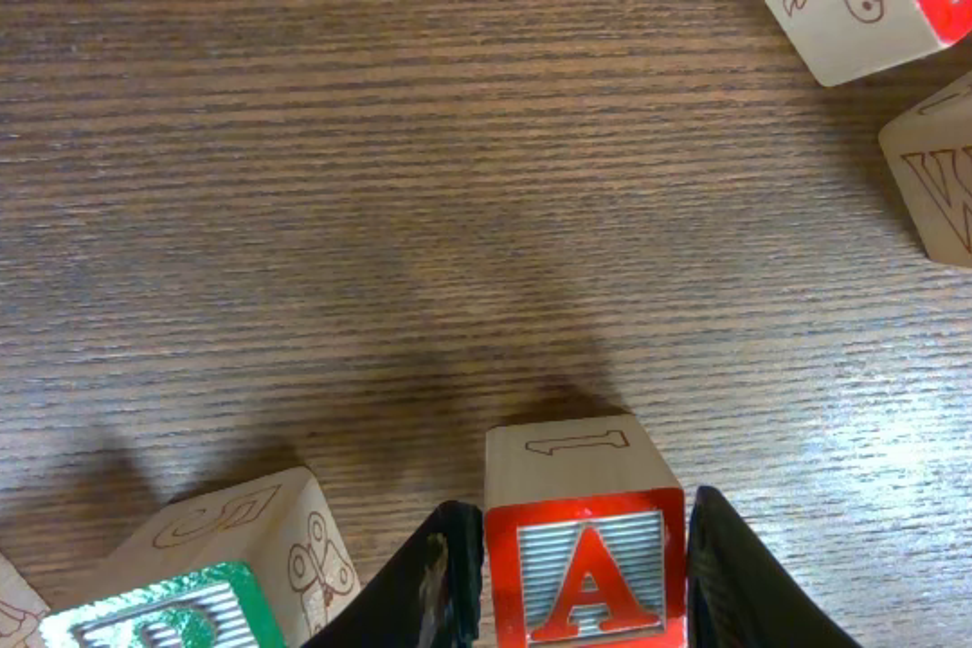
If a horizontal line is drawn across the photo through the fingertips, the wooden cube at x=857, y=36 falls above it.
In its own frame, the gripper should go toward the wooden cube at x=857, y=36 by 4.8 centimetres to the right and 7.3 centimetres up.
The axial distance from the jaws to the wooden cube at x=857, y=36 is 3.3 centimetres.
